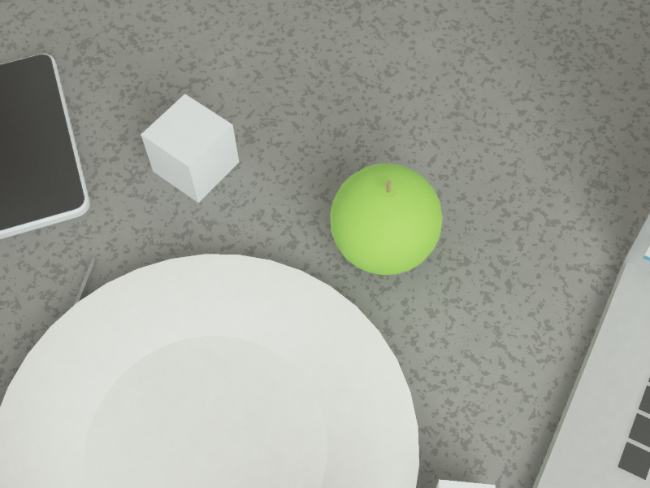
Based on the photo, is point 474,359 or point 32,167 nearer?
point 474,359

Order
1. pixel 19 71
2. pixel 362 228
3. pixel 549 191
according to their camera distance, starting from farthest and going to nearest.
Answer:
1. pixel 19 71
2. pixel 549 191
3. pixel 362 228

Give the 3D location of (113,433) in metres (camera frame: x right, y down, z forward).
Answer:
(-0.124, 0.111, 0.510)

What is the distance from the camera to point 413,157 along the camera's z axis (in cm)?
60.9

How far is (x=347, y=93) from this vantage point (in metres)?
0.64

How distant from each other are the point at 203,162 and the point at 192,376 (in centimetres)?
14.0

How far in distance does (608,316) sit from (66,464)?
13.21 inches

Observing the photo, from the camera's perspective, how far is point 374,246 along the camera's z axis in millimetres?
517

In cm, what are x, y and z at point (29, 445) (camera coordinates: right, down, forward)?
(-17.0, 11.6, 49.9)

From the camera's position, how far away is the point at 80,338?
53.1cm

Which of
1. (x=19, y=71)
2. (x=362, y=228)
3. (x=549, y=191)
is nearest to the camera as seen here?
(x=362, y=228)

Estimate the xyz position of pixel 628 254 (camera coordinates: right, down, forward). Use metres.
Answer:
(0.192, 0.007, 0.548)

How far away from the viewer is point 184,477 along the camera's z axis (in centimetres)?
49.6

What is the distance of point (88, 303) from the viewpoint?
0.54 meters

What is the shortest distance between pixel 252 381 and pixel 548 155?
26.1cm

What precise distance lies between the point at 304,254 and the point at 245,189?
2.60 inches

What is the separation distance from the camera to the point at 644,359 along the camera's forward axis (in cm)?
51.9

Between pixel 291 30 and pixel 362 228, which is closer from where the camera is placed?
pixel 362 228

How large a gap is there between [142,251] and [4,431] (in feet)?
0.47

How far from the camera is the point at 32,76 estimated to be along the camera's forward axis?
0.64 meters

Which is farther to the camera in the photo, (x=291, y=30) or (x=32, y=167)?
(x=291, y=30)

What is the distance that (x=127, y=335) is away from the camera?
53.5 centimetres

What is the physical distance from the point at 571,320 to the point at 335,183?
0.595 ft
